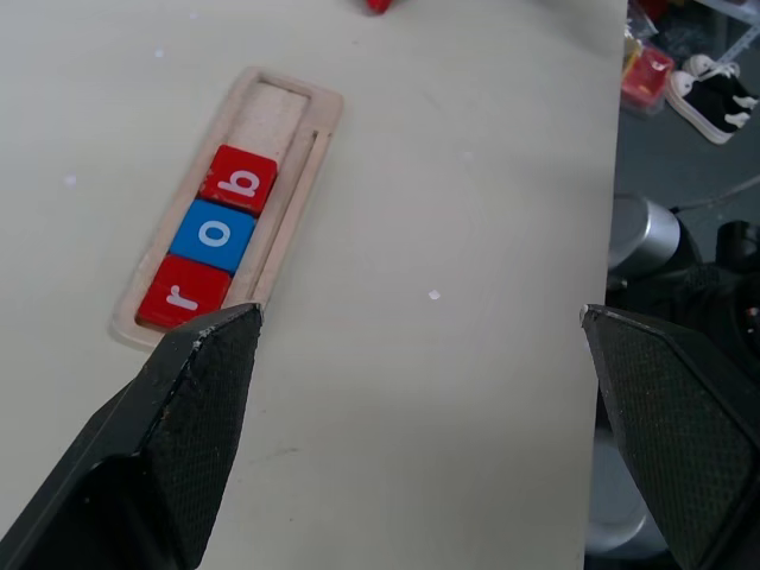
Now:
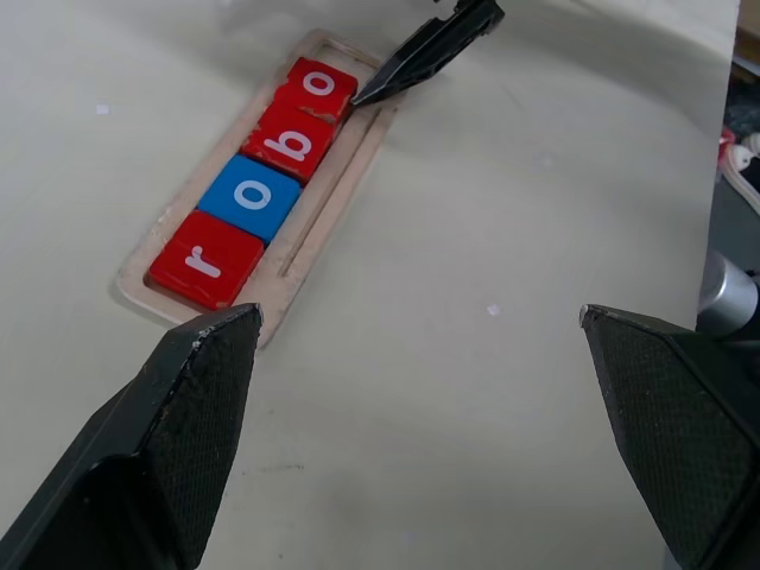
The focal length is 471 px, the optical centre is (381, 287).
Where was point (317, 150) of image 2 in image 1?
[265, 184]
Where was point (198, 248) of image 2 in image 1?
[176, 287]
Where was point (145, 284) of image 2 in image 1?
[137, 323]
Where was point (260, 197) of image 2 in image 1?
[221, 235]
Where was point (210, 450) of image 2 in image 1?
on the gripper
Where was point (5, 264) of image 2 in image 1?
[20, 327]
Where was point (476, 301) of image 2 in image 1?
[417, 292]
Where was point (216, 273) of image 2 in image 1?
[194, 306]
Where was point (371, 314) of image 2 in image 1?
[329, 318]
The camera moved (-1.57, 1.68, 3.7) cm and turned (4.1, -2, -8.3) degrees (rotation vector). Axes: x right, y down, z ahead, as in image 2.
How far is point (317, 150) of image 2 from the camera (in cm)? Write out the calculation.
Same point in image 1: (265, 184)
Lens distortion: small
With the camera's turn undone = (265, 184) rotated by (-4.1, 2, 8.3) degrees = (297, 205)
Parallax in y = 205 - 150 = 55 px
Pixels from centre = 205 - 287 = -82 px
Depth = (focal length × move down - pixels from centre × move ahead) / parallax = (471 × 1.68 - (-82) × 3.7) / 55 = (791.28 - (-303.4)) / 55 = 1094.68 / 55 = 19.9 cm
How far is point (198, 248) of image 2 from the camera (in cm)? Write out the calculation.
Same point in image 1: (176, 287)
Lens distortion: small
With the camera's turn undone = (176, 287) rotated by (-4.1, 2, 8.3) degrees = (195, 292)
Parallax in y = 292 - 248 = 44 px
Pixels from centre = 292 - 287 = 5 px
Depth = (focal length × move down - pixels from centre × move ahead) / parallax = (471 × 1.68 - 5 × 3.7) / 44 = (791.28 - 18.5) / 44 = 772.78 / 44 = 17.6 cm
